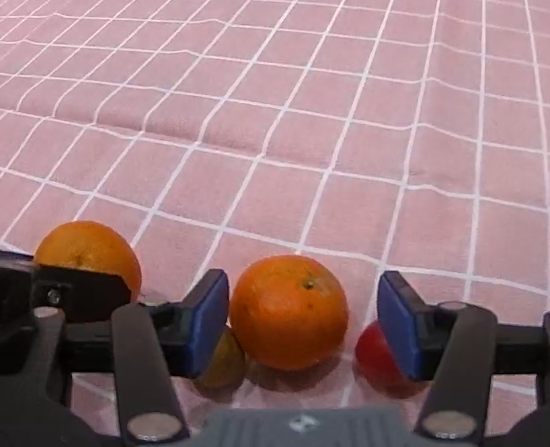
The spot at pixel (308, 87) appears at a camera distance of 30 cm.
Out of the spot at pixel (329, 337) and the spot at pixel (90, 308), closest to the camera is the spot at pixel (90, 308).
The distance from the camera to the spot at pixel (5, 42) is 40 cm.
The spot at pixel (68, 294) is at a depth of 14 cm.
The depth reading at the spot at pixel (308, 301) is 17 cm.
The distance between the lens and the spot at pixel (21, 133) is 30 cm.
